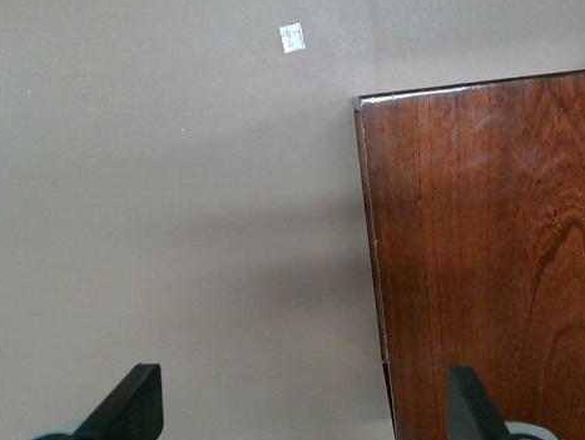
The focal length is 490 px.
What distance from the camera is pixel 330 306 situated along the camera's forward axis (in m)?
0.613

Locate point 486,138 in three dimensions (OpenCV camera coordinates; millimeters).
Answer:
(145, -61, 348)

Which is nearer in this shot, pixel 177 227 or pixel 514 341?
pixel 514 341

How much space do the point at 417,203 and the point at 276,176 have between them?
0.814ft

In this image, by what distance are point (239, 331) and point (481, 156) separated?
0.396m

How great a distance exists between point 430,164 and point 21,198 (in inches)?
19.67

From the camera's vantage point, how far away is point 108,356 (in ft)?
2.145

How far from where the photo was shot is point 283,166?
577mm

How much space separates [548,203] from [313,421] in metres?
0.439

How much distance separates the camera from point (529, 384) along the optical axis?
0.394 meters

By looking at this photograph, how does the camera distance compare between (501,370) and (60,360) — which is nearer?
(501,370)

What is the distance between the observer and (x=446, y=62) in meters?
0.533

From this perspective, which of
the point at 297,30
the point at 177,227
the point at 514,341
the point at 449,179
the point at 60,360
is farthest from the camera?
the point at 60,360

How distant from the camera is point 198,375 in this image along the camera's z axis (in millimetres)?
650

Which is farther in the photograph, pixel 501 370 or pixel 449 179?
pixel 501 370

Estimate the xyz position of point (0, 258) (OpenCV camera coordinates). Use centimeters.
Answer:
(-35.9, 4.7, 63.3)

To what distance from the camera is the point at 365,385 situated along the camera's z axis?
2.083 feet

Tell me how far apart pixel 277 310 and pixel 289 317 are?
18mm

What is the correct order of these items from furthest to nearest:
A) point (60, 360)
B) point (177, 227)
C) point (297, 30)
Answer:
point (60, 360) → point (177, 227) → point (297, 30)

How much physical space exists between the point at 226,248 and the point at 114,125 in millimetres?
195

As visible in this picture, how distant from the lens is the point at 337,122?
1.836 ft

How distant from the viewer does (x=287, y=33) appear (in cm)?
54.1

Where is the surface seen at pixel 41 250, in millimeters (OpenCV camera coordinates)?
(-307, 36, 627)
